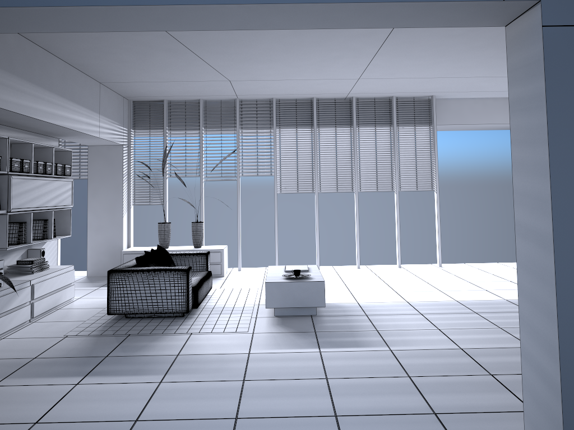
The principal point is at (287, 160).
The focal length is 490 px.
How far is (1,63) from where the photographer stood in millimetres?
4811

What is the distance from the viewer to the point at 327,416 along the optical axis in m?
3.00

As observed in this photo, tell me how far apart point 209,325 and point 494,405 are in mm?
2917

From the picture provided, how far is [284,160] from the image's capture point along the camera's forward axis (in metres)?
8.91

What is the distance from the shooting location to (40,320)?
214 inches

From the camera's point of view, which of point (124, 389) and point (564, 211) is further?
point (124, 389)

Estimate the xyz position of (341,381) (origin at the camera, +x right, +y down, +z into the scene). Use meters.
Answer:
(0.39, 1.59, 3.54)

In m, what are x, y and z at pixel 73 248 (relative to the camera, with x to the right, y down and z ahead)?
(-7.19, 2.98, 16.66)

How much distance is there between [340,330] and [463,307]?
1747mm

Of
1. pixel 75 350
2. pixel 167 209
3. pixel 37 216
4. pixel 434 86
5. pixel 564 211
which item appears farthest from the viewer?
pixel 167 209

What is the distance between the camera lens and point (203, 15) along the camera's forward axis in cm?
239

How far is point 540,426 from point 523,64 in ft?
5.72

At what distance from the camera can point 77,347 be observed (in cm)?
445

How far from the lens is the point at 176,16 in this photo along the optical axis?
2.39 meters

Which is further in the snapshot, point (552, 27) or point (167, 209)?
point (167, 209)

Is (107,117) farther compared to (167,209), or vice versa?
(167,209)

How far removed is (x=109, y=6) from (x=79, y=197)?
16252 millimetres

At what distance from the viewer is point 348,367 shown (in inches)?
151

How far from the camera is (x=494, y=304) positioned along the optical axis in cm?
579

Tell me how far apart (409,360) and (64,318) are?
378 cm

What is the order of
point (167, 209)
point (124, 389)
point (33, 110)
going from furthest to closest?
point (167, 209), point (33, 110), point (124, 389)

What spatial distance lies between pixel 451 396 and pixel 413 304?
267 cm

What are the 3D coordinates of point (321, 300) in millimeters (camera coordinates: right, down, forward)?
(374, 1531, 5363)
